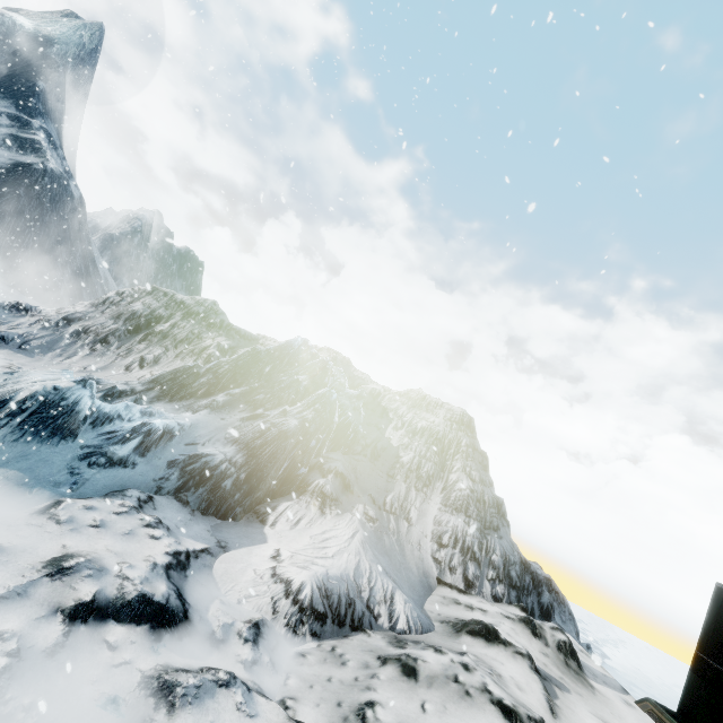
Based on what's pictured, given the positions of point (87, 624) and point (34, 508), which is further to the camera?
point (34, 508)

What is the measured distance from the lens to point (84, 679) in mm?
3457

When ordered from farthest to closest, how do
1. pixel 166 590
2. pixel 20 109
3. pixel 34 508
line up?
pixel 20 109, pixel 34 508, pixel 166 590

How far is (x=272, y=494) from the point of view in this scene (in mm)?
8961

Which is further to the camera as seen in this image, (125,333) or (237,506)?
(125,333)

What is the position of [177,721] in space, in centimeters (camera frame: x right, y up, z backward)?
(-171, -336, -337)

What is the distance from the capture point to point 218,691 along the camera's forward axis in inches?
148

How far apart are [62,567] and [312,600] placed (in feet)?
11.3

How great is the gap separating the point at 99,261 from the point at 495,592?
160 feet

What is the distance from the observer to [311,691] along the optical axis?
4453 mm

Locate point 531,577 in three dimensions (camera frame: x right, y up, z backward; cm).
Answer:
(505, -643, -1074)

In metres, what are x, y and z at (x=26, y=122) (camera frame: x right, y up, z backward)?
(-32.02, 22.84, -34.56)

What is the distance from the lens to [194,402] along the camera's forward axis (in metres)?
10.5

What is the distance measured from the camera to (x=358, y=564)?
7402 mm

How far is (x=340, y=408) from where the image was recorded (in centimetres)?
1234

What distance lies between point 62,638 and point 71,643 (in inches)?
3.9

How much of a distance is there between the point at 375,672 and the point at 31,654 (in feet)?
12.8

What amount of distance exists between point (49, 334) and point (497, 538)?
1673cm

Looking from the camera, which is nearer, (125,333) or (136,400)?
(136,400)

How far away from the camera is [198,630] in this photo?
4.64 meters

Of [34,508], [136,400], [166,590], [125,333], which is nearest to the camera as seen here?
[166,590]

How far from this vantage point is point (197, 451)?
855cm

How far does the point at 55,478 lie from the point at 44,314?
1103 centimetres
